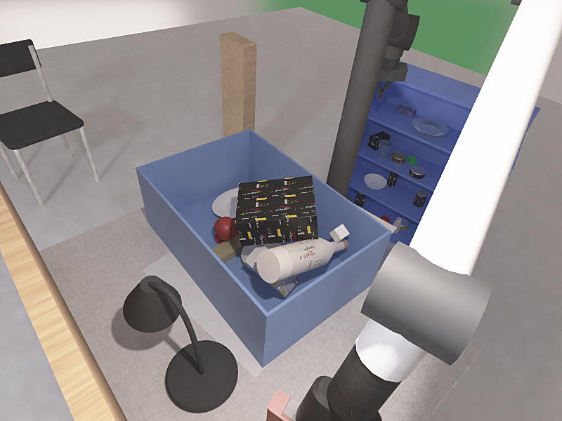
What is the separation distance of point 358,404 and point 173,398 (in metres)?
0.601

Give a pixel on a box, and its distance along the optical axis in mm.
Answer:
(276, 211), 911 mm

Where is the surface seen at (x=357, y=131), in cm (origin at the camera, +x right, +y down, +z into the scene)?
(20.4, -21.2, 100.2)

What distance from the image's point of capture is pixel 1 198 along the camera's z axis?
0.394 meters

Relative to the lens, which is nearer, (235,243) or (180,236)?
(180,236)

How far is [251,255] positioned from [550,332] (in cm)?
188.1

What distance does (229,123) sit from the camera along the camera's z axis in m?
2.519

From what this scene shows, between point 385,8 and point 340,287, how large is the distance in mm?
647

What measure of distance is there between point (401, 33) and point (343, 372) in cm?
96.2

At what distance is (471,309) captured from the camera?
259 millimetres

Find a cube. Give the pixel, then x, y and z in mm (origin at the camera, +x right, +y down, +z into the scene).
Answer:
[339,233], at (156, 61, 992)

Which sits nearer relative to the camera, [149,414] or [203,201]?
[149,414]

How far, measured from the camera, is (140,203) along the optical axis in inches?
98.34

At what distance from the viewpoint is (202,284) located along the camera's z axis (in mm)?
994

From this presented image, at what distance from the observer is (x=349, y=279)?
92.9 cm

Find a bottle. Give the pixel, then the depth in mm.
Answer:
(296, 258), 854 mm

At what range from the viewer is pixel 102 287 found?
1013mm

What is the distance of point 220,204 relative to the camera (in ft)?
4.188

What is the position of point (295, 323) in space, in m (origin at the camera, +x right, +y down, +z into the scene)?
(0.033, 0.257, 0.853)

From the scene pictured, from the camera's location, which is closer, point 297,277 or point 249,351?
point 249,351
